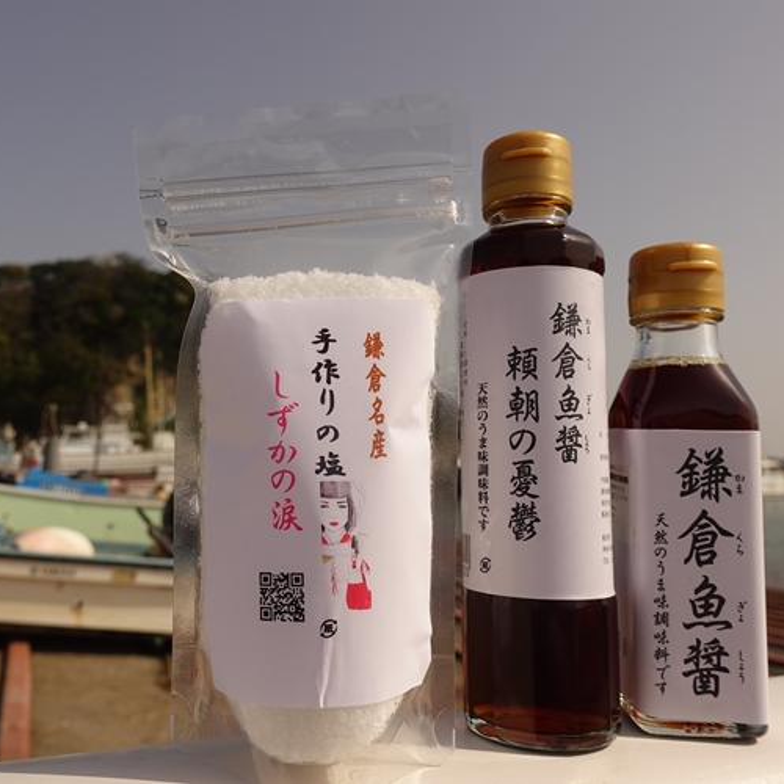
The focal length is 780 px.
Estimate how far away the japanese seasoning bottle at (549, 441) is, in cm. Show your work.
Edges: (534, 133), (542, 750)
Physical size ≈ 20.5 cm
Size in the image = √((542 − 534)² + (750 − 133)²) = 617 px
Depth = focal length × physical size ÷ size in the image = 780 × 20.5 ÷ 617 = 25.9 cm
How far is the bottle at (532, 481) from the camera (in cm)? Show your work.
Edges: (540, 133), (540, 751)
Physical size ≈ 20.5 cm
Size in the image = 751 − 133 = 618 px
Depth = focal length × physical size ÷ size in the image = 780 × 20.5 ÷ 618 = 25.9 cm
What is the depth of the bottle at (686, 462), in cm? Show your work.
Edges: (676, 242), (695, 736)
Physical size ≈ 16.6 cm
Size in the image = √((695 − 676)² + (736 − 242)²) = 494 px
Depth = focal length × physical size ÷ size in the image = 780 × 16.6 ÷ 494 = 26.2 cm
